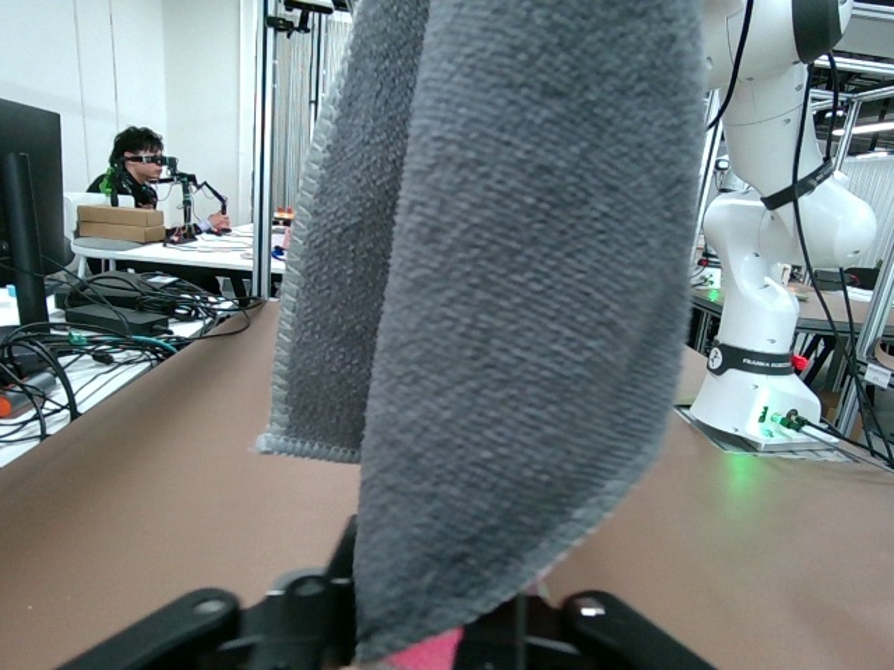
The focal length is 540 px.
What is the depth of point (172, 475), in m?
0.605
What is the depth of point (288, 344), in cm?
15.4
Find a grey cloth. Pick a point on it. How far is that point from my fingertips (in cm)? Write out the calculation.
Where the fingertips would meet: pixel (417, 545), depth: about 16.4 cm
Grey cloth: pixel (531, 279), depth: about 10.3 cm
Ahead = object depth - fingertip depth = 10.3 - 16.4 = -6.1 cm
Right of the fingertips: about 2.5 cm
Down from the fingertips: about -7.4 cm
Total distance = sqrt(ahead^2 + right^2 + down^2) = sqrt((-6.1)^2 + 2.5^2 + (-7.4)^2) = 9.9 cm
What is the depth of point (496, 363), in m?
0.103
